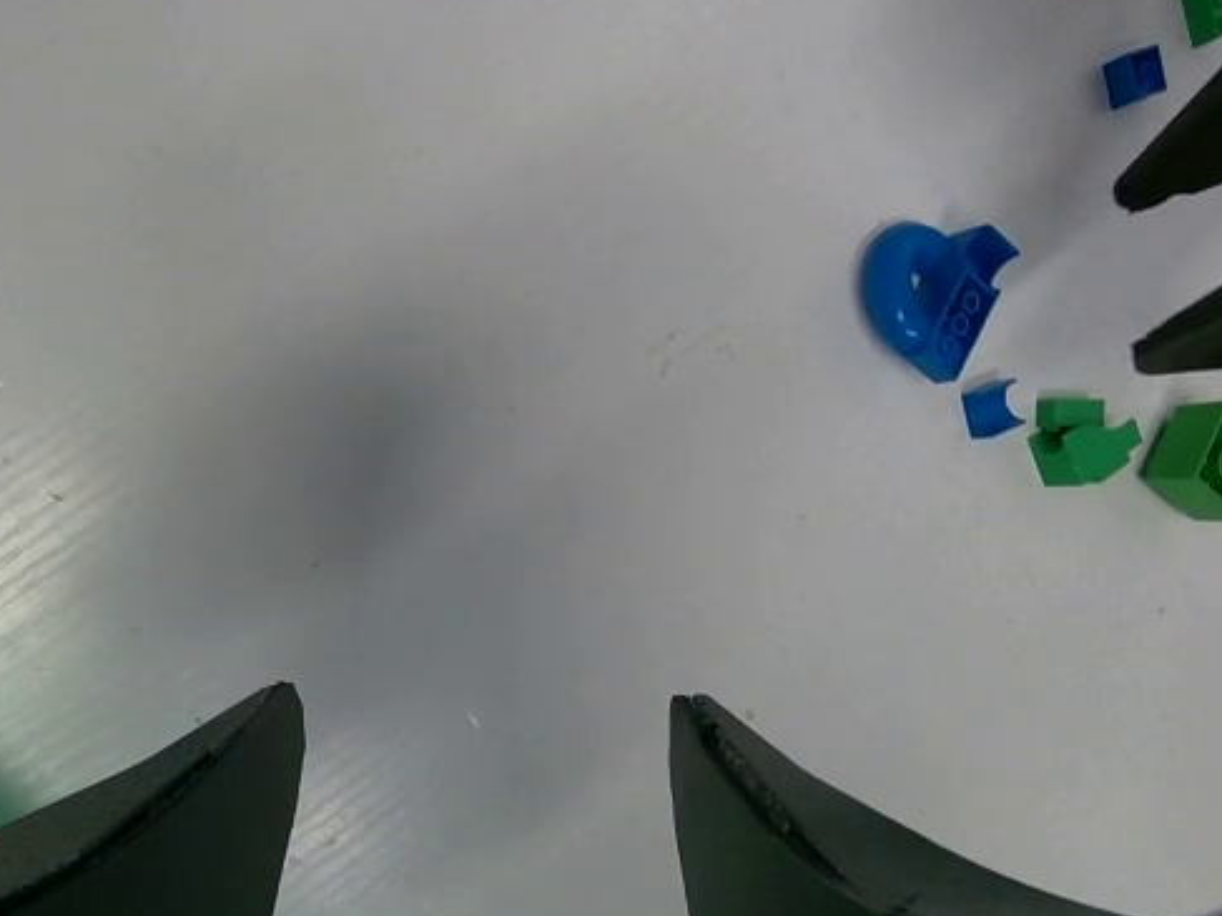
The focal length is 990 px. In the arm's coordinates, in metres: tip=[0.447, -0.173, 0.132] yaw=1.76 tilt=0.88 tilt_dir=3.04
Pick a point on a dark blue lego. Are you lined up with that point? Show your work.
Dark blue lego: at (929, 292)
Where the gripper would land, going straight down: (352, 638)
Error right in the image ≈ 0.176 m
Error up in the image ≈ 0.106 m
Image right, in the arm's axes = (cos(yaw), sin(yaw)) = (cos(1.76), sin(1.76)) = (-0.188, 0.982)
Image up, in the arm's axes = (-sin(yaw), cos(yaw)) = (-0.982, -0.188)
Move = error right × image right + error up × image up = 0.176 × (-0.188, 0.982) + 0.106 × (-0.982, -0.188) = (-0.137, 0.153) m
Target = tip + move = (0.447, -0.173) + (-0.137, 0.153) = (0.310, -0.020) m
Length of the move = √((-0.137)² + 0.153²) = 0.205 m
Lined up (within 0.02 m)? 0.205 ≥ 0.02, so no
